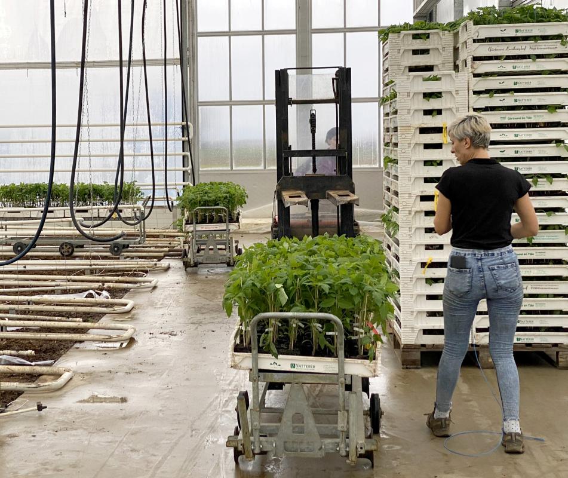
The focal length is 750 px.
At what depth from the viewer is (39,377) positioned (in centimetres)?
539

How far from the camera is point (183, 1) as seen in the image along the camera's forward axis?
608 inches

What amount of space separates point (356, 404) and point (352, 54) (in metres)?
14.4

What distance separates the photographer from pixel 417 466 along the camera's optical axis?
3.77 metres

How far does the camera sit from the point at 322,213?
26.5 feet

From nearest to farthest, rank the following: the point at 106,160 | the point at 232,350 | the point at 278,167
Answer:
the point at 232,350
the point at 278,167
the point at 106,160

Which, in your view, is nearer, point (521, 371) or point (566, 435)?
point (566, 435)

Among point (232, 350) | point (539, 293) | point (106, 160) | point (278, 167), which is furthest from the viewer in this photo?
point (106, 160)

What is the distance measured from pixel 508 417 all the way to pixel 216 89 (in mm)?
14195

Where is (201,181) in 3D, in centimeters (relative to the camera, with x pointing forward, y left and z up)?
(1695, 186, 130)

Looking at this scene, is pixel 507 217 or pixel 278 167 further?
pixel 278 167

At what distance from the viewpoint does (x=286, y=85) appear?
23.9 feet

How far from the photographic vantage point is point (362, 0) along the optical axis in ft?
55.2

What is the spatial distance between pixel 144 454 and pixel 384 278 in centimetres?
158

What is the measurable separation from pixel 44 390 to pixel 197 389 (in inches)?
40.3

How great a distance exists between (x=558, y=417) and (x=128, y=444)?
248 centimetres

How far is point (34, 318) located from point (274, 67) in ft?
37.5

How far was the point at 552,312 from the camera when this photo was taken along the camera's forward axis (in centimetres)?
537

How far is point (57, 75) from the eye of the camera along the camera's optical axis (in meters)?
15.8

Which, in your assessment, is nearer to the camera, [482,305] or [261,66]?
[482,305]

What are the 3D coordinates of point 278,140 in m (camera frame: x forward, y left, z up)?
(7.46, 0.06, 0.98)

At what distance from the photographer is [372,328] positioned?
3.53 m

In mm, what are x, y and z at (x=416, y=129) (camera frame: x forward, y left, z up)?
(5320, -938, 771)
